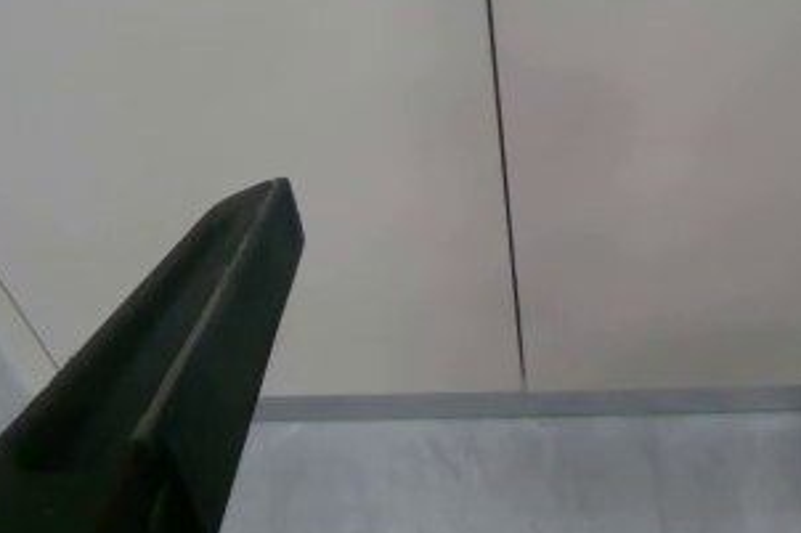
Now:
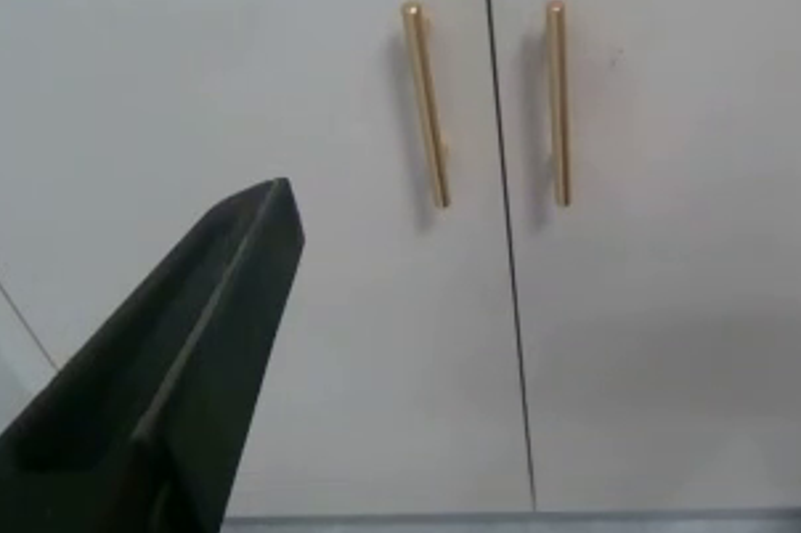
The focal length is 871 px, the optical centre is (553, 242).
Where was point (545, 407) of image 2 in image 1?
[534, 237]
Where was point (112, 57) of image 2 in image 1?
out of view
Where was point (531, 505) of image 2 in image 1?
[521, 384]
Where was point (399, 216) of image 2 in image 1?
out of view
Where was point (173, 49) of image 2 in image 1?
out of view
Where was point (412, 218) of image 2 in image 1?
out of view
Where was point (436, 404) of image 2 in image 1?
[402, 233]
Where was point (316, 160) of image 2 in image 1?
out of view
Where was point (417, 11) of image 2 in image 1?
out of view
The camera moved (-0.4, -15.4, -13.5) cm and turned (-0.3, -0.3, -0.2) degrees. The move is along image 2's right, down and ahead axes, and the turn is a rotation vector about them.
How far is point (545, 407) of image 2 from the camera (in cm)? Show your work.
In image 1: (534, 237)
Lens distortion: small
Corrected for the turn = (534, 237) rotated by (0.3, 0.3, 0.2) degrees = (539, 232)
Disparity in y = 232 - 407 = -175 px
Pixels from centre = 232 - 242 = -10 px
Depth = (focal length × move down - pixels from centre × move ahead) / disparity = (871 × (-15.4) - (-10) × (-13.5)) / (-175) = (-13413.4 - 135) / (-175) = -13548.4 / (-175) = 77.4 cm
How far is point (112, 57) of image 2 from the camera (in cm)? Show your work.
In image 1: out of view, so can't triangulate
Depth ≈ 52.5 cm
